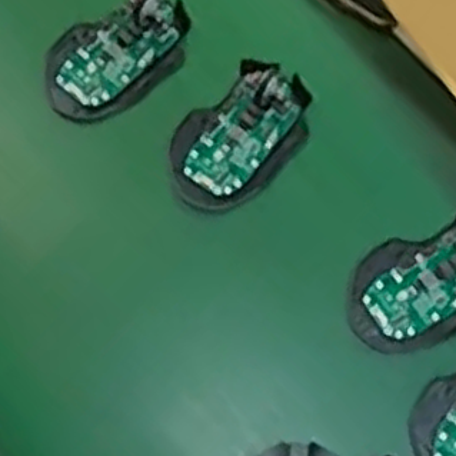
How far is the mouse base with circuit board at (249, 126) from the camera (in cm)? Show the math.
Endpoints: (180, 197), (301, 79)
Actual span: about 11.7 cm
Span in the image = sqrt((301 - 180)^2 + (197 - 79)^2) = 169 px
Focal length: about 950 px
Distance from the camera = focal length * actual span / span in the image = 950 * 11.7 / 169 = 65.8 cm
